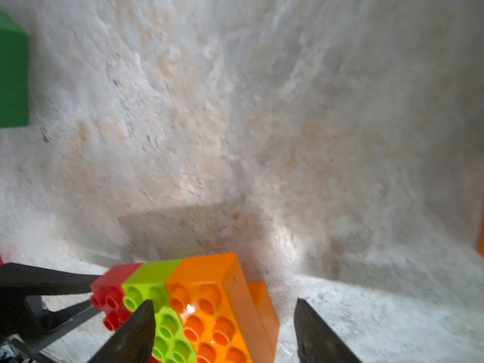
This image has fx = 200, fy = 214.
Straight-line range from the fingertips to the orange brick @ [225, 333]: 1cm.
